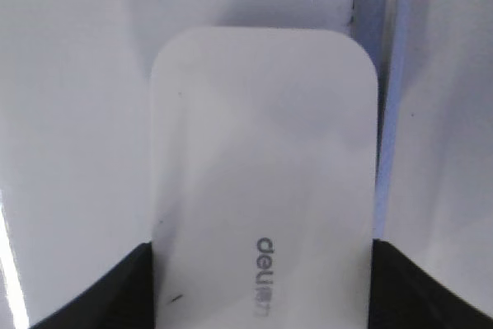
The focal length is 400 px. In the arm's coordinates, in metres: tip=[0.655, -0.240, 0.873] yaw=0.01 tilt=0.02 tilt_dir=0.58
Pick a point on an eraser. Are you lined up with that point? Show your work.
Eraser: at (264, 206)
Spot straight below the gripper: (261, 267)
Error right in the image ~ 0.000 m
Error up in the image ~ 0.023 m
Image right, in the arm's axes = (cos(yaw), sin(yaw)) = (cos(0.01), sin(0.01)) = (1.000, 0.010)
Image up, in the arm's axes = (-sin(yaw), cos(yaw)) = (-0.010, 1.000)
Move = error right * image right + error up * image up = 0.000 * (1.000, 0.010) + 0.023 * (-0.010, 1.000) = (0.000, 0.023) m
Goal = tip + move = (0.655, -0.240) + (0.000, 0.023) = (0.655, -0.217) m
Distance to move = sqrt(0.000**2 + 0.023**2) = 0.023 m
Lined up (within 0.02 m)? 0.023 >= 0.02, so no
